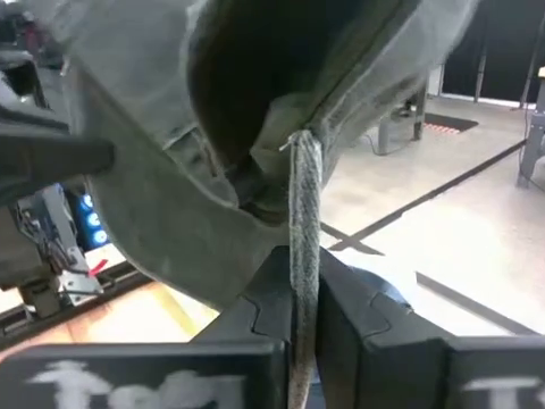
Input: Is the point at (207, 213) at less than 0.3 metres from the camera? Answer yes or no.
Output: Yes
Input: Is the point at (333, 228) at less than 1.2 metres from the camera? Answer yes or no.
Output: No
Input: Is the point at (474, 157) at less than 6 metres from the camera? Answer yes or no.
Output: Yes
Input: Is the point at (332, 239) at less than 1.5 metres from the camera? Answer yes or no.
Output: No
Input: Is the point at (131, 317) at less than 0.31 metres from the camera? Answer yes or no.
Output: No
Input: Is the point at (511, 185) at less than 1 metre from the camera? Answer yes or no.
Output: No
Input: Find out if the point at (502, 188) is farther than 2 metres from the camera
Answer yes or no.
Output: Yes
